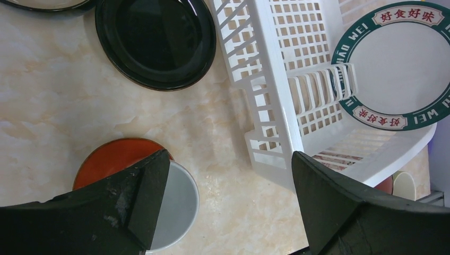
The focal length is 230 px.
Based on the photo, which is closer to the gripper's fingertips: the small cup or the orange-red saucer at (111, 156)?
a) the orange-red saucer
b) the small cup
b

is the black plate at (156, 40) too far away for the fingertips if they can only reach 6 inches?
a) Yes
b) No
a

